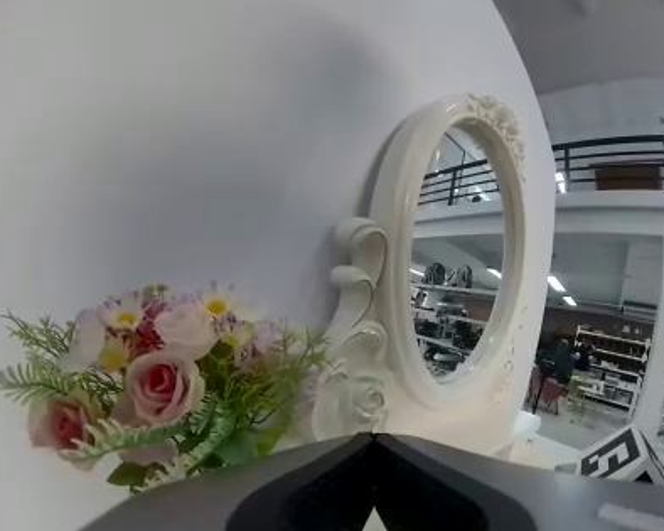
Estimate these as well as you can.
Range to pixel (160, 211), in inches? The depth is 9.8in.
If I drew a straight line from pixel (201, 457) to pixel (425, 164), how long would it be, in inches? Close to 16.2in.
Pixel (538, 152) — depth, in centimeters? Depth: 81.4cm.
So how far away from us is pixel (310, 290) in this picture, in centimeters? 33.4cm or so.
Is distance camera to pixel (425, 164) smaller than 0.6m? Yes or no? Yes.
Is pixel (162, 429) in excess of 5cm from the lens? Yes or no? Yes.
